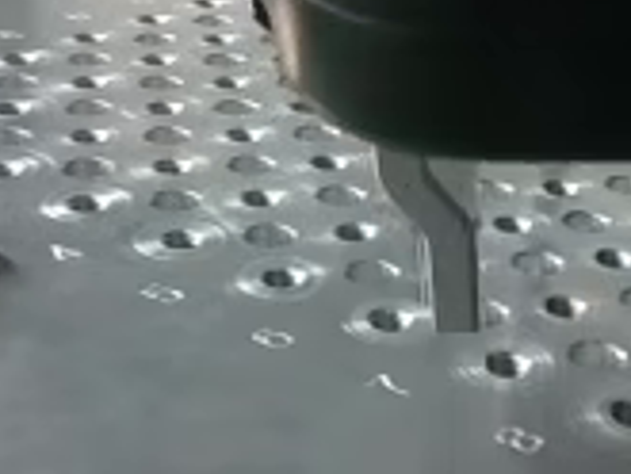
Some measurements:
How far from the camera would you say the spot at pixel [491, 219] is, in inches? 8.1
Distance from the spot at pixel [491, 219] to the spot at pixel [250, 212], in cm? 4.2
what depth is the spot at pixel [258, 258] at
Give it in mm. 191
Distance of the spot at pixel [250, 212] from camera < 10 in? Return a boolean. True
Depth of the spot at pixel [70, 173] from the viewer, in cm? 21.9
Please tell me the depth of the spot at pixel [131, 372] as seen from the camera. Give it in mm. 162
